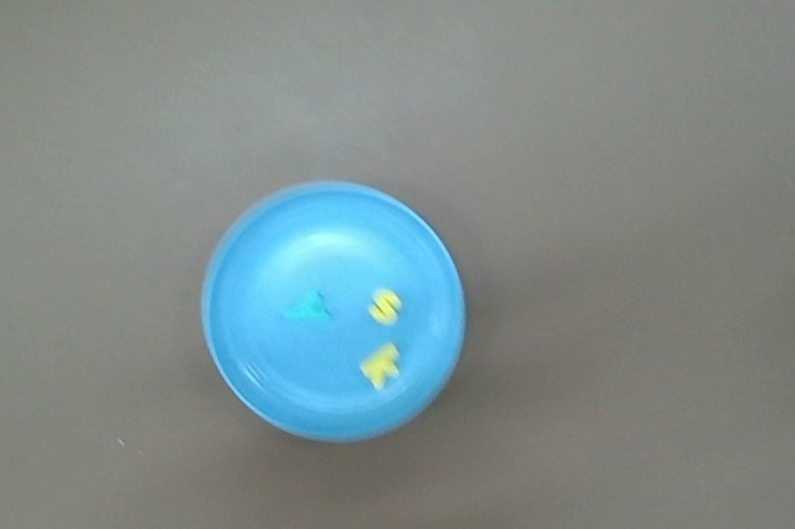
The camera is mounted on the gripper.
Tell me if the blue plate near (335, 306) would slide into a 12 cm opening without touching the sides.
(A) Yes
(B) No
(B)
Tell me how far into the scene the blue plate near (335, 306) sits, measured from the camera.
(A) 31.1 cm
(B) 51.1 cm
(B)
